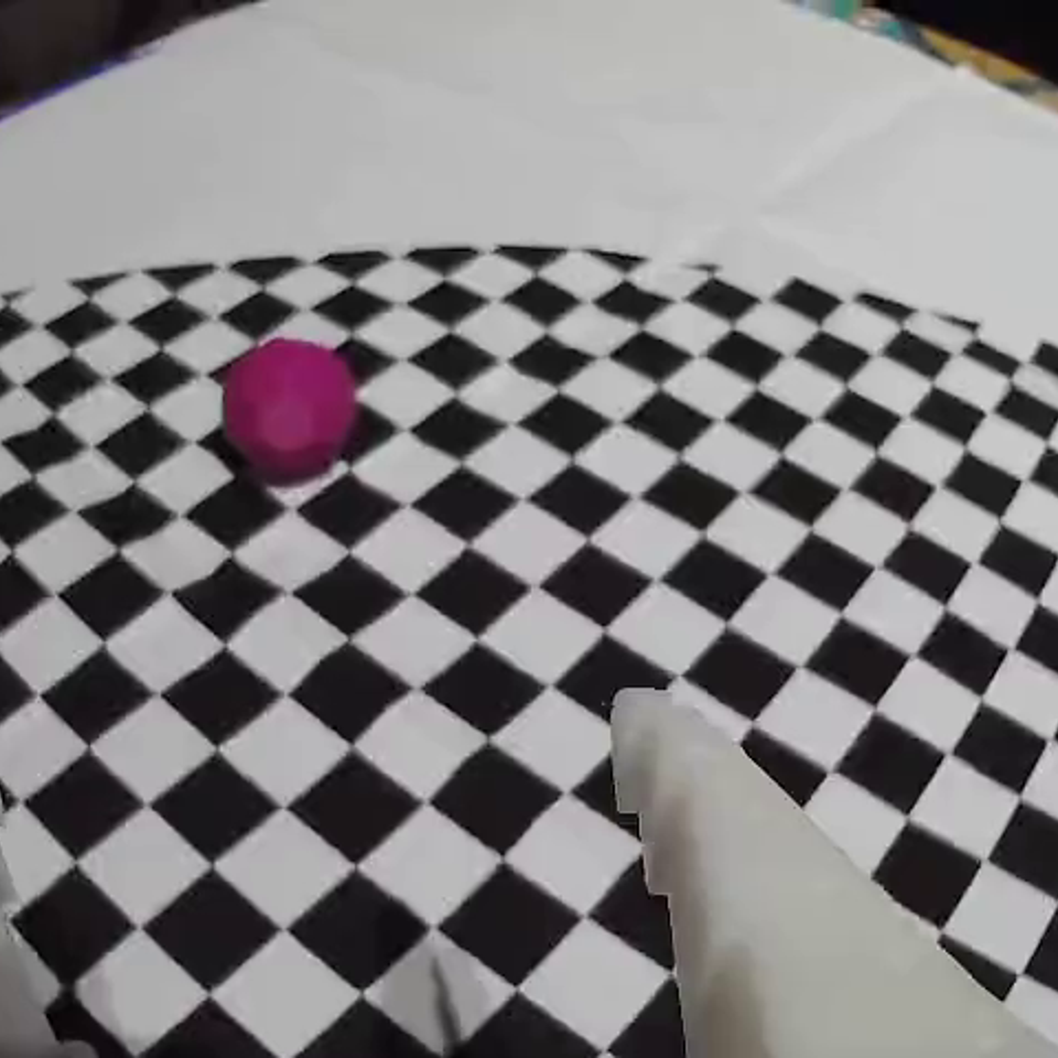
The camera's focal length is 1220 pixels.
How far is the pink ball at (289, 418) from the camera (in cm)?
29.8
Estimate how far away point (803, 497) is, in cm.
30.5
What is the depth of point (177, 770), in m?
0.238
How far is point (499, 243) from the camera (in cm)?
38.5
